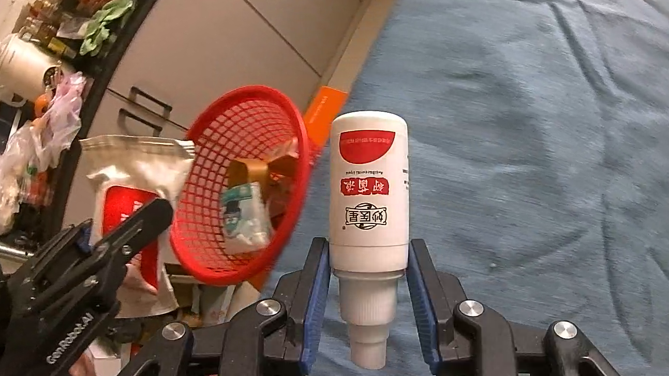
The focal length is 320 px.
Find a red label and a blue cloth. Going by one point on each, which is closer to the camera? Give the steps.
Red label: at (363, 146), depth ≈ 11.0 cm
Blue cloth: at (581, 72), depth ≈ 20.3 cm
Comparison: 11.0 < 20.3
Closer: red label
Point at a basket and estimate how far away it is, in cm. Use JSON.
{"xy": [251, 121], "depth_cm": 36.8}
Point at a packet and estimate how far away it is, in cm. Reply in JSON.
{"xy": [127, 169], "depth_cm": 14.7}
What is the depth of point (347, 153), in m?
0.11
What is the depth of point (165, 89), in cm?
65.3
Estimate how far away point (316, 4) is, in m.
1.01
